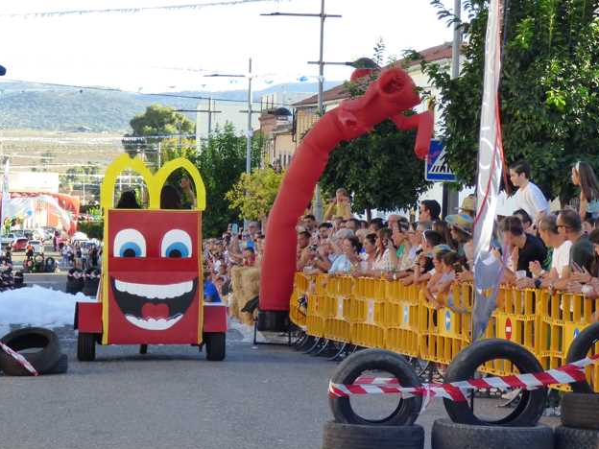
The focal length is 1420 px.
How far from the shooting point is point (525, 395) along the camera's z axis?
9420 millimetres

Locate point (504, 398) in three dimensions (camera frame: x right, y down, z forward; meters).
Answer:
(1.83, 1.55, 12.69)

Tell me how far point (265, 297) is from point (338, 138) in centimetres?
261

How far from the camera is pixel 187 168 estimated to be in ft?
55.4

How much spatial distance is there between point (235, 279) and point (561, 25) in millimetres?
9687

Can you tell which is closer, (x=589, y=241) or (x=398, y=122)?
(x=589, y=241)

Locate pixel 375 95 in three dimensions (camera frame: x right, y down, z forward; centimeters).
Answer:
(109, -185, 2045)

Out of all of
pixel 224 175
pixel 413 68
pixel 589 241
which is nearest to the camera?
pixel 589 241

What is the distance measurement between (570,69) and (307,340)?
5.80m

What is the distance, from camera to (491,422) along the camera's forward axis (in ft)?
30.6

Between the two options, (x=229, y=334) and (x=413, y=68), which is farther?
(x=413, y=68)

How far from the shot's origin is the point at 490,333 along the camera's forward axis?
43.0 feet

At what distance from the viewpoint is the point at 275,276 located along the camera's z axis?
21.2 metres

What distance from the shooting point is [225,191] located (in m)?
68.2

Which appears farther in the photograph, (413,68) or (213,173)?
(213,173)

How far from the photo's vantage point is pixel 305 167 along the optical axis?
21.4 m

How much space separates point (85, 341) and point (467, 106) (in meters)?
5.74

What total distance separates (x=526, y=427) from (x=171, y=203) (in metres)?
9.96

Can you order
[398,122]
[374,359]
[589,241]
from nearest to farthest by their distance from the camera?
[374,359] < [589,241] < [398,122]

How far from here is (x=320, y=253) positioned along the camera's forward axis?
2084 centimetres

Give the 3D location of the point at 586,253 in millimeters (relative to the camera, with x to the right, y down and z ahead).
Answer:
(2300, 235, 11432)

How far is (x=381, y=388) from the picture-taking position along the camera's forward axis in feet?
29.9

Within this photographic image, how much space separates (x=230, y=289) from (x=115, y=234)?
11844 millimetres
